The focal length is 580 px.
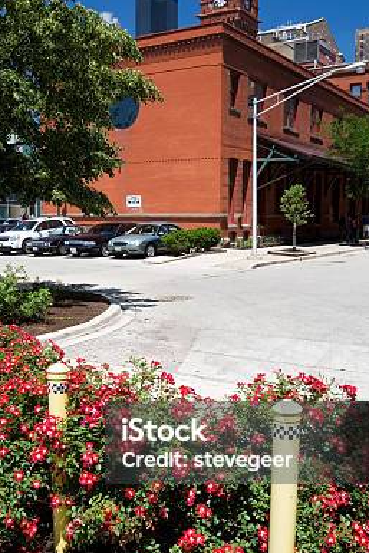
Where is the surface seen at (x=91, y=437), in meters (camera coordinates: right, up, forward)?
(-0.51, -0.88, 3.17)

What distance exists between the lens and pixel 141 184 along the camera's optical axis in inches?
1268

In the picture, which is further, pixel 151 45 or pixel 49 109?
pixel 151 45

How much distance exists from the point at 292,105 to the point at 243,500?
3857cm

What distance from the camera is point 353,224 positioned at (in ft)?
134

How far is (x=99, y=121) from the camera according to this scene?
38.5 ft

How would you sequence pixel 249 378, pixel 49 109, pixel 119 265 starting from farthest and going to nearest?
pixel 119 265, pixel 49 109, pixel 249 378

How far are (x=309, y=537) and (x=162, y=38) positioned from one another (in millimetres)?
31050

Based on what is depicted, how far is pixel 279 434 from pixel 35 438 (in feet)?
4.60

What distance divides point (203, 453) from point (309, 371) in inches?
194

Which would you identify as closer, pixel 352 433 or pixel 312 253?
pixel 352 433

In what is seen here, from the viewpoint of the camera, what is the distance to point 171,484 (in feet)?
9.65

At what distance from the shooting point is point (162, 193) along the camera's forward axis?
103ft

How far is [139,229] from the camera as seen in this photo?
2774 cm

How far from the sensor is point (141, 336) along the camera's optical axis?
9.92 meters

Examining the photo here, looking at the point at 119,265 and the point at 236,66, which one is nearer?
the point at 119,265

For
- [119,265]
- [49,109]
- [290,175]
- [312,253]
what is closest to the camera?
[49,109]

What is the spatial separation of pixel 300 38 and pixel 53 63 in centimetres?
5932

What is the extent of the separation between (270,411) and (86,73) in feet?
29.9

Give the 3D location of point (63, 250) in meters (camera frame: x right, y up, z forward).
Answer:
(-5.99, 1.28, 28.89)

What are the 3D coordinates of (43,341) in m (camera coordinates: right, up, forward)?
(-2.17, -1.00, 8.90)

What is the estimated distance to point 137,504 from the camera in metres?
3.00

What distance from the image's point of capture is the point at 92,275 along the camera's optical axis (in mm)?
19795
